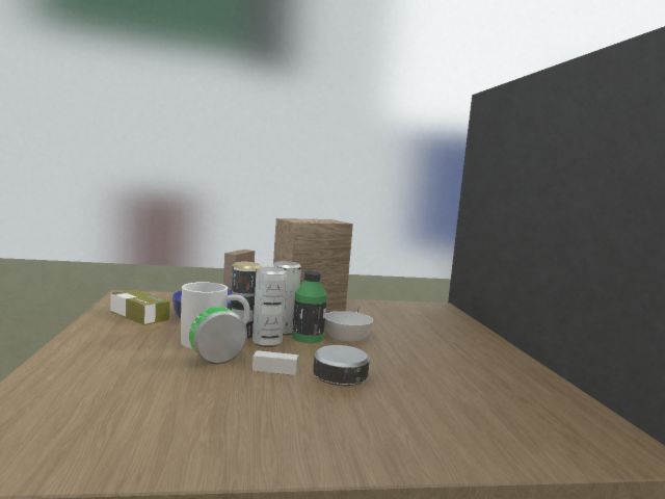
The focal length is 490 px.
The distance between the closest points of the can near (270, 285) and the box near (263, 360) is 0.083 m.
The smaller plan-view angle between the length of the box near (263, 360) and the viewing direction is 86°.
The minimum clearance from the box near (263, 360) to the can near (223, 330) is 0.025 m.
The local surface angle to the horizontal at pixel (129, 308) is 90°.
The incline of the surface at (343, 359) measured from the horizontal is 2°.
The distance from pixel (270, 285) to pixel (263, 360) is 0.140 m.
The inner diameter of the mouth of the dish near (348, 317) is 0.093 m.
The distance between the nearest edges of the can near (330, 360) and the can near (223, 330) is 0.113 m.
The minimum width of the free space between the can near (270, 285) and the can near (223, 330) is 0.050 m.
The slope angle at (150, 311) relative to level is 90°.
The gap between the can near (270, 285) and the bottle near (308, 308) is 0.027 m.
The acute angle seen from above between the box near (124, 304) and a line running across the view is 36°.
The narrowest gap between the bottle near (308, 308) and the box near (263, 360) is 0.129 m.
